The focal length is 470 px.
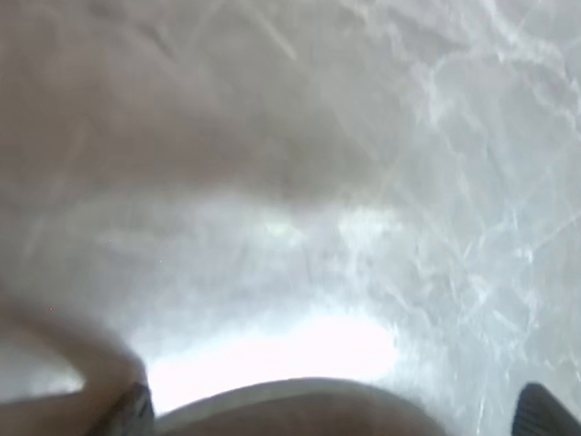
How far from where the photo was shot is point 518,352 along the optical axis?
161mm

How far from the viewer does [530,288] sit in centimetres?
15.3

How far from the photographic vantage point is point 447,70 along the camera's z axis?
4.28 inches

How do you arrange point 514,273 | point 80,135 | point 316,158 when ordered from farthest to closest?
point 514,273
point 316,158
point 80,135

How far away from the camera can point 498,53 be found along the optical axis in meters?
0.11

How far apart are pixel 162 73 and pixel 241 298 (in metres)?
0.05

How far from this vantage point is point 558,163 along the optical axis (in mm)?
138

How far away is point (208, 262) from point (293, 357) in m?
0.03

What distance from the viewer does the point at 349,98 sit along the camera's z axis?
10.0 centimetres

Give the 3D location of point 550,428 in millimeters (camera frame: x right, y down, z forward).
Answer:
(47, 35, 85)

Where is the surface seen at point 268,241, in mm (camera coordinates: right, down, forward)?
(-4, 4, 105)

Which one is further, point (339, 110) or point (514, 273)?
point (514, 273)

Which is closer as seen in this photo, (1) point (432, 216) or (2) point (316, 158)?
(2) point (316, 158)

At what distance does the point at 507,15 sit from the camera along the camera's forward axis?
11.0 cm

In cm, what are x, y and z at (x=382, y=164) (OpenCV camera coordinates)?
(2.3, -1.3, 11.1)

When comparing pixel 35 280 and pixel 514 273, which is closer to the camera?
pixel 35 280

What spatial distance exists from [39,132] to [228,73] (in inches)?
1.28

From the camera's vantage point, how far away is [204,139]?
91 millimetres

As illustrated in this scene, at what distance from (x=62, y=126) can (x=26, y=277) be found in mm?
25

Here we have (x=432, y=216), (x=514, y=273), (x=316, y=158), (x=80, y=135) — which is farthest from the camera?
(x=514, y=273)

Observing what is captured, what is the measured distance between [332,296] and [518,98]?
72mm

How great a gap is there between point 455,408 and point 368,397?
0.128 feet

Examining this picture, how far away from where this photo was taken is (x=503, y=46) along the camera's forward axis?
4.46 inches
